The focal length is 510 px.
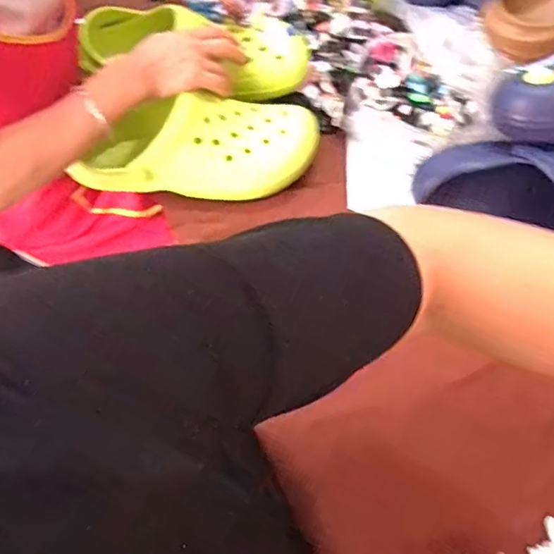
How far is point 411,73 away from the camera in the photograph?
0.659 meters

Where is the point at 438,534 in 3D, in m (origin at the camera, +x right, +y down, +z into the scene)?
(0.146, 0.232, 0.460)

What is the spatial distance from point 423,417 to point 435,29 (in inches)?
17.85

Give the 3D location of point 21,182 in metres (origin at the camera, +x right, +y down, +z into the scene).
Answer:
(-0.245, -0.091, 0.490)

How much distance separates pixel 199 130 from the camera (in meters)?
0.566

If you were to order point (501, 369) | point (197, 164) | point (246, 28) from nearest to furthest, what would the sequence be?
1. point (501, 369)
2. point (197, 164)
3. point (246, 28)

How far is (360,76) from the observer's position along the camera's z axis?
0.650 m

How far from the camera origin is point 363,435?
500 mm

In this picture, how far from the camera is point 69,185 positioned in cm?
65.7

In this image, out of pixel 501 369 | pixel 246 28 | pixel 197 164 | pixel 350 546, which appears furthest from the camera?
pixel 246 28

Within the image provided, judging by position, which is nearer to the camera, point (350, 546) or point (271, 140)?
point (350, 546)

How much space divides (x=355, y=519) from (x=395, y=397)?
0.121m

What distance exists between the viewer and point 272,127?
59.2 centimetres

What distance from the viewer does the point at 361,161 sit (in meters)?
0.635

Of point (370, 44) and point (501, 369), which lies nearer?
point (501, 369)

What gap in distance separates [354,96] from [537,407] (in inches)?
16.18

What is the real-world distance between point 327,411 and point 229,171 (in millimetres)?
284

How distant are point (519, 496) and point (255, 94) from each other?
1.726ft

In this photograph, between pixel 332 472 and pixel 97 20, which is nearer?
pixel 332 472

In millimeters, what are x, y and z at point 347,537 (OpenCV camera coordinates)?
(64, 239, 467)

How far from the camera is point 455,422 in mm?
508

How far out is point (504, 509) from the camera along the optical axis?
0.470 meters

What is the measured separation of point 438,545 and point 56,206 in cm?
58.3
